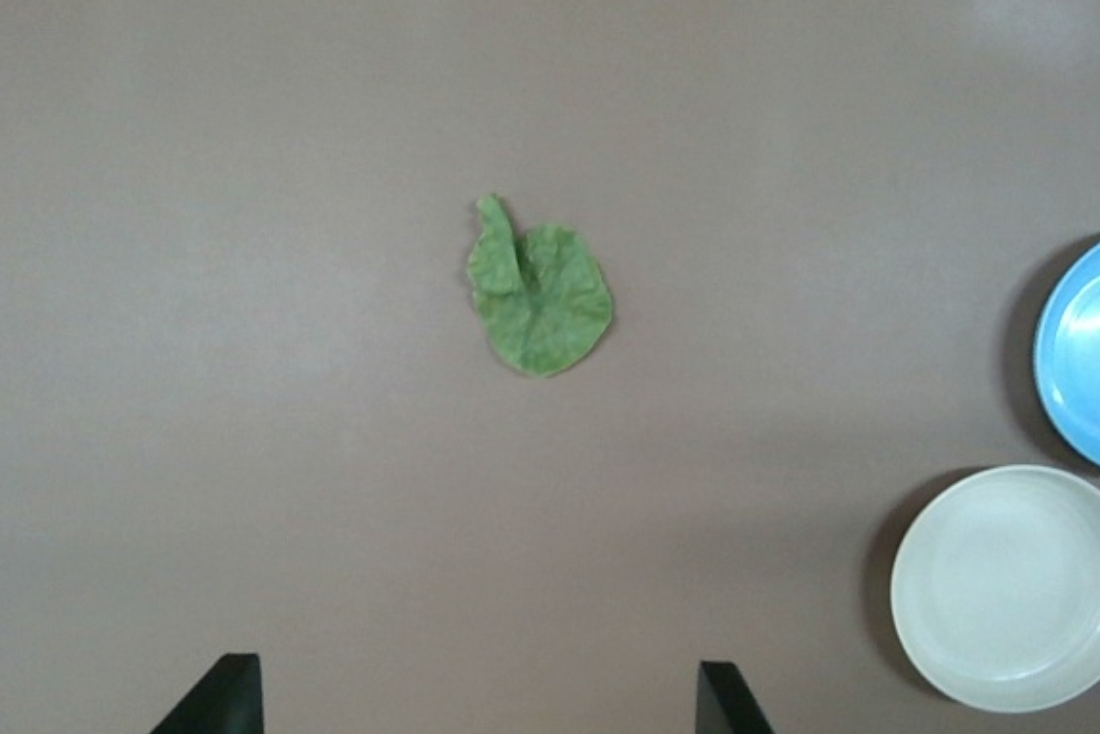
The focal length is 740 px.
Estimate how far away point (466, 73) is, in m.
0.577
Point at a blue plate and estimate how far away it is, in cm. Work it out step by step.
Pixel: (1083, 341)
Edges: (1082, 255), (1082, 453)
Span in the image = 453 - 255 = 198 px
True span ≈ 15.3 cm
Distance from the camera = focal length · true span / span in the image = 740 · 15.3 / 198 = 57.2 cm
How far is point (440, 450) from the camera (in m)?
0.600
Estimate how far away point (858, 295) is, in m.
0.588
